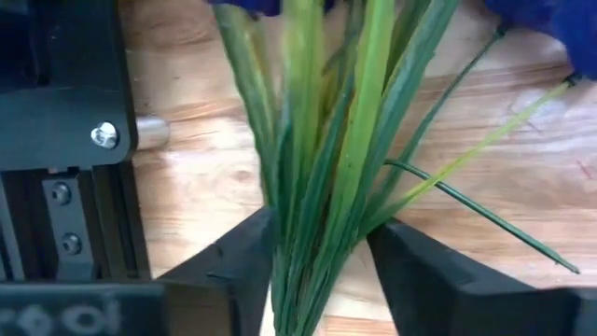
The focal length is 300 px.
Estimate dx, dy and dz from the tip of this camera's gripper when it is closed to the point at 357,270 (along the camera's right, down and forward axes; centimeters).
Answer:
(1.1, 1.8, 0.3)

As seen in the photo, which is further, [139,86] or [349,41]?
[139,86]

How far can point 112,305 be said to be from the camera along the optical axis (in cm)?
3.6

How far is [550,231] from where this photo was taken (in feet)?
0.299

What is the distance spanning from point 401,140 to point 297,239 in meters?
0.048

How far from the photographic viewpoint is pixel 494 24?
0.087 meters

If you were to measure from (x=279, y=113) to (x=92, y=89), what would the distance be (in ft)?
0.217

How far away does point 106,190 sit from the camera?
0.123 meters

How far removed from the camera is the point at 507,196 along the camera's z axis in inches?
3.67

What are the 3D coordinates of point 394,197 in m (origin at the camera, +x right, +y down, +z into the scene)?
(0.031, 0.009, 0.101)

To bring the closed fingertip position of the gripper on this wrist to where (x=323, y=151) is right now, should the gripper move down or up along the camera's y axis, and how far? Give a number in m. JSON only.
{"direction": "up", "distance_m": 0.025}

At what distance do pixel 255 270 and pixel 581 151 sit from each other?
0.320ft

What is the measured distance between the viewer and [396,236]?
83mm

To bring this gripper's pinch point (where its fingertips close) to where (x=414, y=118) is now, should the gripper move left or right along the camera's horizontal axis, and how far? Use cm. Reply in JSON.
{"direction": "right", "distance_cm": 2.7}

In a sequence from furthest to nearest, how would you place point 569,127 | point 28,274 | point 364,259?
point 28,274, point 364,259, point 569,127

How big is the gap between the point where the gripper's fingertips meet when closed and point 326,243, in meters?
0.009

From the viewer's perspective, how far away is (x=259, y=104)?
0.104 metres

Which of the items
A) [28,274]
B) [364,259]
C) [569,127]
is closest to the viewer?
[569,127]

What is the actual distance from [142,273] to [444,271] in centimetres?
13.1

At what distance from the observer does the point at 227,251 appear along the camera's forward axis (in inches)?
2.79

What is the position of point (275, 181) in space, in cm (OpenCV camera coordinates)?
(-0.8, 0.4, 10.4)

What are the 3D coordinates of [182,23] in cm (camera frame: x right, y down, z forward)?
(-4.6, -5.8, 11.8)

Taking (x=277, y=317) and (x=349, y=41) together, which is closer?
(x=349, y=41)

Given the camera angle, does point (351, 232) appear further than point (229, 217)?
No

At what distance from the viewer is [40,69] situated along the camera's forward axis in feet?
0.346

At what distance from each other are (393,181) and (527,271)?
50 mm

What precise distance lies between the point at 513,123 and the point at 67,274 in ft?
0.558
